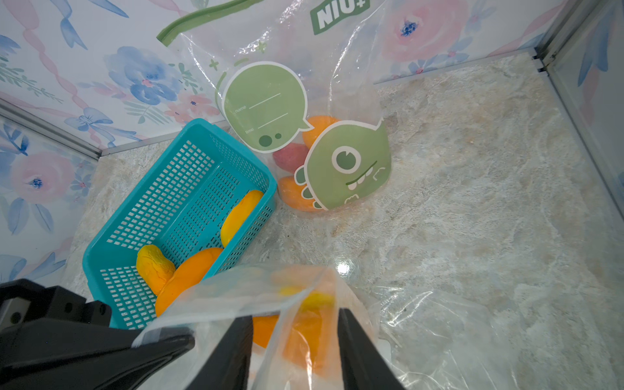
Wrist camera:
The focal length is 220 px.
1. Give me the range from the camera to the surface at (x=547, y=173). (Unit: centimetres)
around 35.0 centimetres
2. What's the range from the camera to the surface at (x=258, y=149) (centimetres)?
around 31.1 centimetres
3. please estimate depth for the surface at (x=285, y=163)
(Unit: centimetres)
around 33.7 centimetres
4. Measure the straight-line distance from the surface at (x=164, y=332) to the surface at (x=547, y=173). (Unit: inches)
around 21.3 inches
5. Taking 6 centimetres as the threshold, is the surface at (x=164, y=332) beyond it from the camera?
yes
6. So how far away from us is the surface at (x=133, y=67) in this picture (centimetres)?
around 46.9 centimetres
